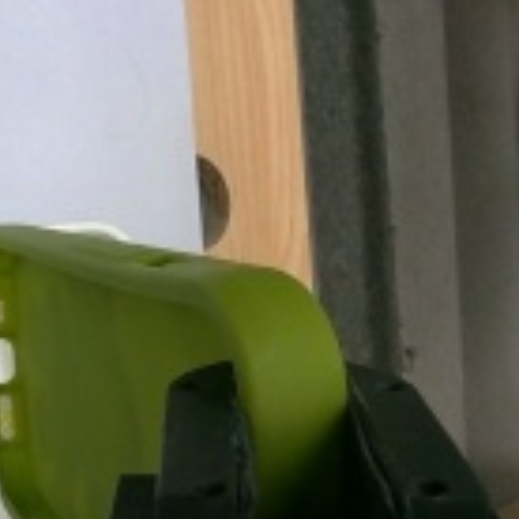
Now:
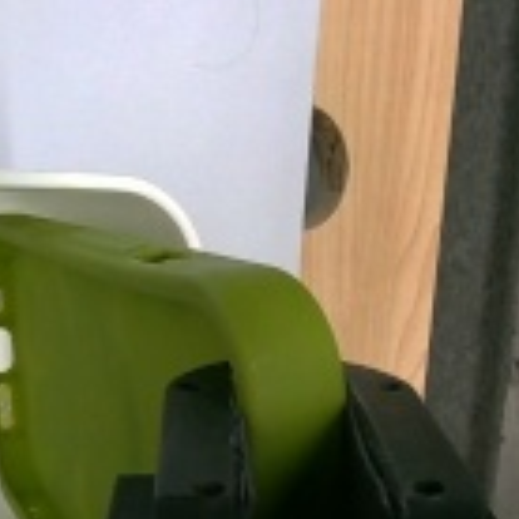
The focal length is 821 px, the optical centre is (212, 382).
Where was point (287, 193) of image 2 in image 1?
[189, 225]
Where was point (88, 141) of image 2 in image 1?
[37, 203]
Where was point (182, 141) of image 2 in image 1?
[104, 194]
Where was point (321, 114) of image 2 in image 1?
[203, 160]
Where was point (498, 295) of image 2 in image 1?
[378, 294]
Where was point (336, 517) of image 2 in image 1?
on the gripper
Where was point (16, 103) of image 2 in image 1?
out of view
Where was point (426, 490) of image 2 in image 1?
on the gripper
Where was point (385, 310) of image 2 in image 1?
hidden
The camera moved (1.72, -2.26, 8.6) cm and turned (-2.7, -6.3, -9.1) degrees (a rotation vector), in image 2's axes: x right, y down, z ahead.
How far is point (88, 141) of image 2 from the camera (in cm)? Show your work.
In image 1: (37, 203)
Lens distortion: small
Without the rotation = (37, 203) rotated by (2.7, 6.3, 9.1) degrees = (161, 147)
Shift in x = 161 - 88 = 73 px
Pixels from centre = 161 - 212 = -51 px
Depth = (focal length * move right - pixels from centre * move ahead) / shift = (821 * 1.72 - (-51) * 8.6) / 73 = (1412.12 - (-438.6)) / 73 = 1850.72 / 73 = 25.4 cm
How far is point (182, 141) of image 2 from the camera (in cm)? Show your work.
In image 1: (104, 194)
Lens distortion: small
Without the rotation = (104, 194) rotated by (2.7, 6.3, 9.1) degrees = (228, 147)
Shift in x = 228 - 182 = 46 px
Pixels from centre = 228 - 212 = 16 px
Depth = (focal length * move right - pixels from centre * move ahead) / shift = (821 * 1.72 - 16 * 8.6) / 46 = (1412.12 - 137.6) / 46 = 1274.52 / 46 = 27.7 cm
